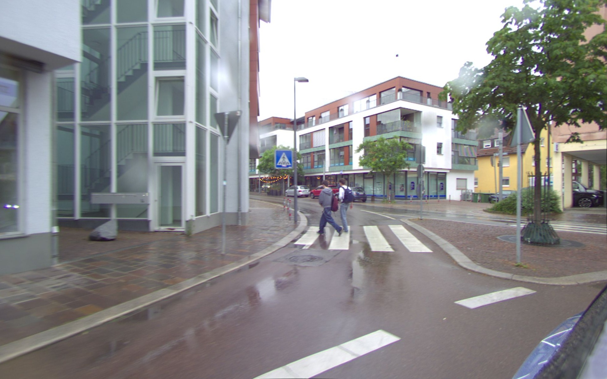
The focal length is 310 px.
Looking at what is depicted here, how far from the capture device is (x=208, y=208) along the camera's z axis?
1230 cm

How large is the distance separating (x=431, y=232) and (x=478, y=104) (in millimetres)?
3780

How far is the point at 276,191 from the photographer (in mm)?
44257

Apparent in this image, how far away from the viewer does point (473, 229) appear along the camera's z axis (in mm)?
10235

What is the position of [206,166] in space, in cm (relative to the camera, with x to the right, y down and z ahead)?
(-326, -63, 1096)

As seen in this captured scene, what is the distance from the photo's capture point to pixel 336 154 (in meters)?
42.8

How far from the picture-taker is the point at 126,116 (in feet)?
37.0

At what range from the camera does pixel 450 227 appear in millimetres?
10679

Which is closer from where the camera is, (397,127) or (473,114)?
(473,114)

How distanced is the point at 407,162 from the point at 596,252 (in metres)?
23.2

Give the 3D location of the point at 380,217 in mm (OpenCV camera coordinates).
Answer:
(3697, 1402, 14270)

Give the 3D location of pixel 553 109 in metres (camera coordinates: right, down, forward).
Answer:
(7.47, -2.17, 9.24)

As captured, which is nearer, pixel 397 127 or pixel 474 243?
pixel 474 243

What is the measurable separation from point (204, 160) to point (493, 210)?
15937mm

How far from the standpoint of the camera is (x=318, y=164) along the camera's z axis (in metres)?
44.6

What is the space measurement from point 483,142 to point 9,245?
5370 centimetres

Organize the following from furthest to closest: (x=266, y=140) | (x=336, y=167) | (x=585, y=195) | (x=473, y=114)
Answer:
(x=266, y=140)
(x=336, y=167)
(x=585, y=195)
(x=473, y=114)

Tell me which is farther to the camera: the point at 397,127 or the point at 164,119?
the point at 397,127

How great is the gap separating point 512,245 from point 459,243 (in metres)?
1.14

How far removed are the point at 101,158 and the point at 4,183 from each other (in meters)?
7.42

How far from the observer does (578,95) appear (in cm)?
749

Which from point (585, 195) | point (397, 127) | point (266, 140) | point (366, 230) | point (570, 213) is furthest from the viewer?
point (266, 140)

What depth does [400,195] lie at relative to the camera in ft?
110
